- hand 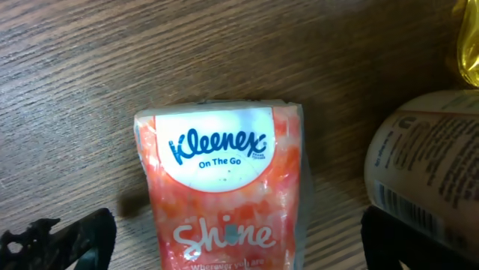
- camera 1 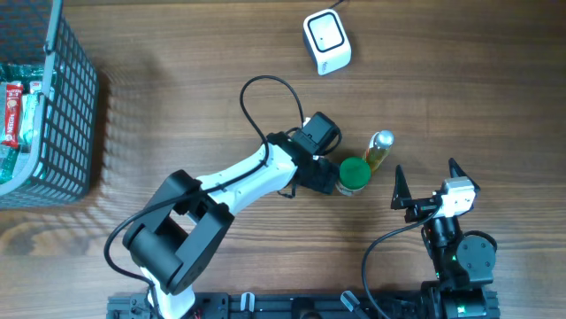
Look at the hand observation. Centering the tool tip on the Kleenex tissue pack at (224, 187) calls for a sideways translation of 0.4 cm left.
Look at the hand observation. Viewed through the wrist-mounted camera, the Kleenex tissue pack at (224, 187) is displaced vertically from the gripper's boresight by 2.3 cm up.
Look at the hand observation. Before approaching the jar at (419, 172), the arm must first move 6.0 cm right and 2.6 cm up.
